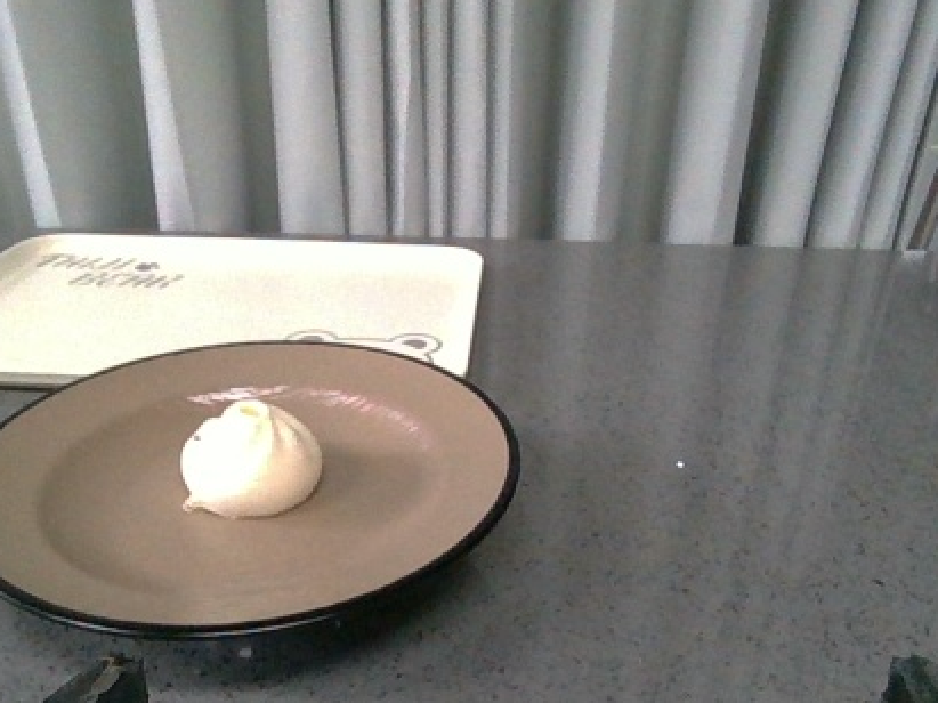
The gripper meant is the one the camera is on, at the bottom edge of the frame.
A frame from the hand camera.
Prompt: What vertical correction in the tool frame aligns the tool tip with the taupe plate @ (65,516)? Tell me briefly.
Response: Shift 12.5 cm down.

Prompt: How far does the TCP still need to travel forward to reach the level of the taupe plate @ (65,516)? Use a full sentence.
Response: Along where the gripper points, the separation between its tips and the taupe plate is 22.9 cm.

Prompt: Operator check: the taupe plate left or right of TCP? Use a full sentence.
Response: Horizontally, the taupe plate is offset from the gripper to the left.

